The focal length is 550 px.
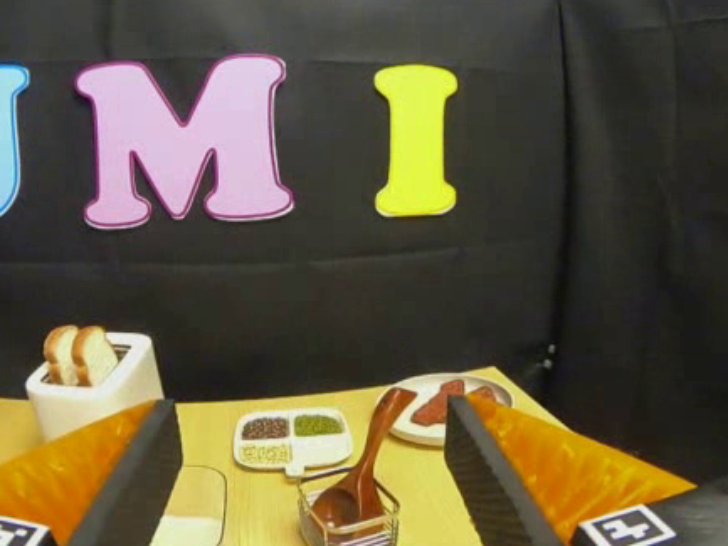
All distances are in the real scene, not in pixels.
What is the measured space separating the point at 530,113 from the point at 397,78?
12.17 inches

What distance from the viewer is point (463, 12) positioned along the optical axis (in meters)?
0.932

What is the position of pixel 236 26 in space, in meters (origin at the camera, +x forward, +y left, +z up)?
(0.789, 0.210, 0.459)

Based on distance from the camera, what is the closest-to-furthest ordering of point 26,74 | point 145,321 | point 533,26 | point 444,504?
point 444,504
point 26,74
point 145,321
point 533,26

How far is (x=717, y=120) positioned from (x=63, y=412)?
3.666ft

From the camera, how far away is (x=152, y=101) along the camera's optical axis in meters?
0.776

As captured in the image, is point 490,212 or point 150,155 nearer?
point 150,155

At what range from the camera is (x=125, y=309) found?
2.791 feet

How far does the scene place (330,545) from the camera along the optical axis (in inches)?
17.26

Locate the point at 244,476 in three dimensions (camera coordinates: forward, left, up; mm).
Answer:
(640, 142, -304)

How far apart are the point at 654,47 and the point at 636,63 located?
0.183 ft

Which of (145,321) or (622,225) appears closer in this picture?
(145,321)

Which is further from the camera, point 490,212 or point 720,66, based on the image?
point 490,212

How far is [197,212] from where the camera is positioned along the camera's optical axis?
2.789 feet

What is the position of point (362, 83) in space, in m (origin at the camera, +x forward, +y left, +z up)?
(0.891, -0.001, 0.374)

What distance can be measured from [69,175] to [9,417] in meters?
0.470

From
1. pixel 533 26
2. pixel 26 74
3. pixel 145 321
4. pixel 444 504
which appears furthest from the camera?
pixel 533 26

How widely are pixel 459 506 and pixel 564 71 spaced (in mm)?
979

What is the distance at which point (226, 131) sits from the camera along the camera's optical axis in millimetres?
830

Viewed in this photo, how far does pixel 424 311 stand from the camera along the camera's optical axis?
103.7 cm

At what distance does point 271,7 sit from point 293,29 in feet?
0.193

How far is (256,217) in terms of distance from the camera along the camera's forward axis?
0.884 m

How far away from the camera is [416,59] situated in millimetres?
917
